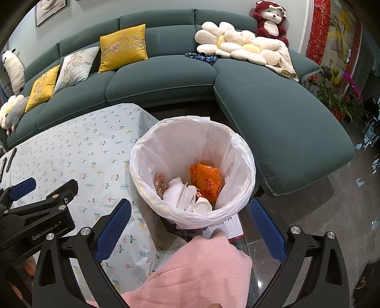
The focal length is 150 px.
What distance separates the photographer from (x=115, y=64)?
870mm

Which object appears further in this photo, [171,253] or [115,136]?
[115,136]

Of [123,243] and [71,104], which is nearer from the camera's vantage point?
[123,243]

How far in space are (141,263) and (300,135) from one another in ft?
2.12

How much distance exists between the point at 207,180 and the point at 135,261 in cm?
29.6

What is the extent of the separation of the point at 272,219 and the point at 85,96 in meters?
1.05

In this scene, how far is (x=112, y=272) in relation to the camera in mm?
172

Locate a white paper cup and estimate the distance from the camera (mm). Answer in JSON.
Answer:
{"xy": [203, 205], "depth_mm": 369}

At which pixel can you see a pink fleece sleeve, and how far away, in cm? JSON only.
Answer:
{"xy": [201, 268], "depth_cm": 15.6}

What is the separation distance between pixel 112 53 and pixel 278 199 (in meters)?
1.55

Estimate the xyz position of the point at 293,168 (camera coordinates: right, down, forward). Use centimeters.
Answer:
(34.1, 3.0, 40.3)

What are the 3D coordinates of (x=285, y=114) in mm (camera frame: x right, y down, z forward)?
(407, -195, 521)

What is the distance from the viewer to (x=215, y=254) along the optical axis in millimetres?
178

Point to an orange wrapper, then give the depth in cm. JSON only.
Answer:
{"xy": [208, 180], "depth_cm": 42.7}

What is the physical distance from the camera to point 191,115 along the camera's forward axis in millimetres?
1124

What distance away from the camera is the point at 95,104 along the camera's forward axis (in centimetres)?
73.3

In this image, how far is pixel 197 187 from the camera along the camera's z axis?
0.46 m

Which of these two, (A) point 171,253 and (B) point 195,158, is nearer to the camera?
(A) point 171,253

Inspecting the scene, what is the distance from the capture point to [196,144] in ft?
1.38

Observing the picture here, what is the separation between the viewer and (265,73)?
749mm

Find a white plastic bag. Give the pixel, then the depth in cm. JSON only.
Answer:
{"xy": [188, 152], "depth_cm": 44.0}
